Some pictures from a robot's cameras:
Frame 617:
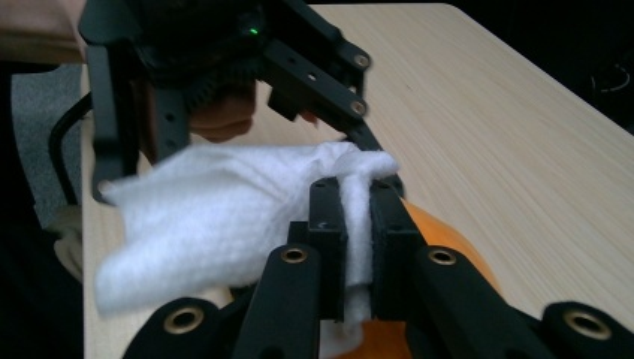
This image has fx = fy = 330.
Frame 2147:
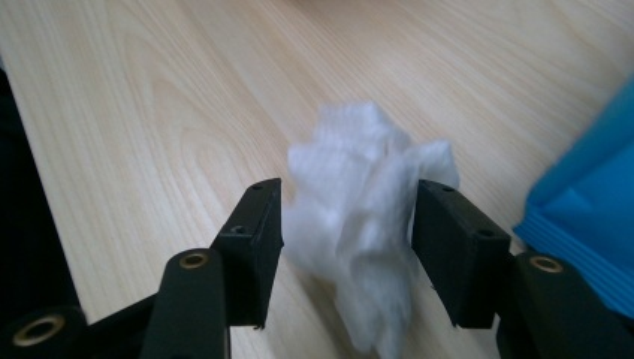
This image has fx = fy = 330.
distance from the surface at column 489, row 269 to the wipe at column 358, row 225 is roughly 0.03 m
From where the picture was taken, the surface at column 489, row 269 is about 0.07 m away.
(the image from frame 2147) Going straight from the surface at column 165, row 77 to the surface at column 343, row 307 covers 0.15 m.
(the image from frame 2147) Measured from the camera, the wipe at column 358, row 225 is 0.09 m away.
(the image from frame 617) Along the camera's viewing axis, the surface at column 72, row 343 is 0.25 m out.
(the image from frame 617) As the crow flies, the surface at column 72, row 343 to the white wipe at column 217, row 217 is 0.26 m.
